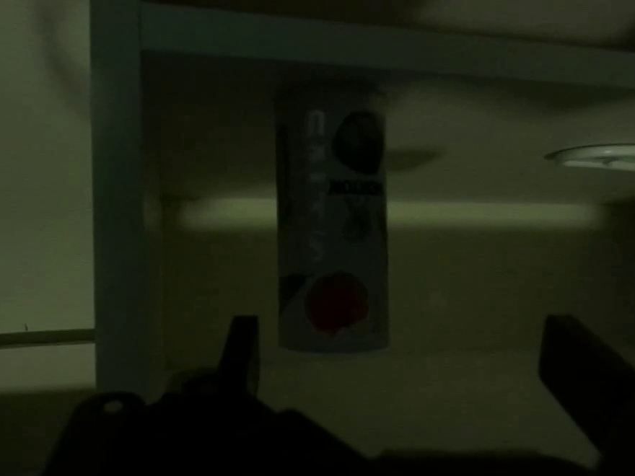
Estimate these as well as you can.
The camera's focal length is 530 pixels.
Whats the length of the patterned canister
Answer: Approx. 3.5 in
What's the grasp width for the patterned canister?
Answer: Approx. 1.5 in
